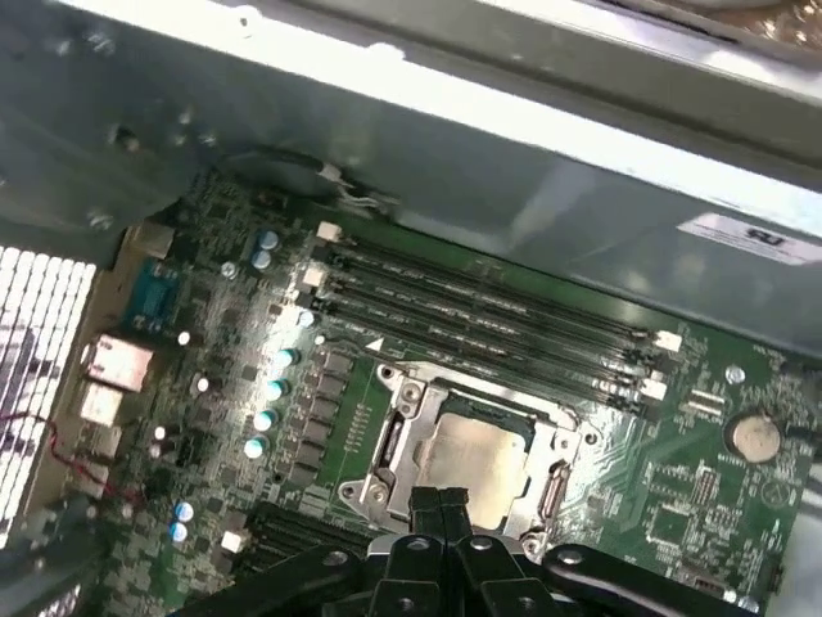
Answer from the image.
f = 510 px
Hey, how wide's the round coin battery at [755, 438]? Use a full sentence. The round coin battery at [755, 438] is roughly 2.3 centimeters across.
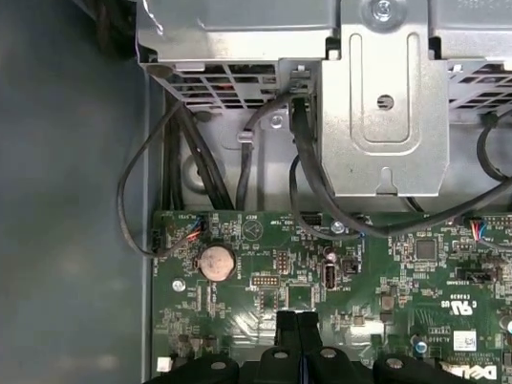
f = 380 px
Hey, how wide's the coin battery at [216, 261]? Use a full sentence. The coin battery at [216, 261] is roughly 2.2 centimeters across.
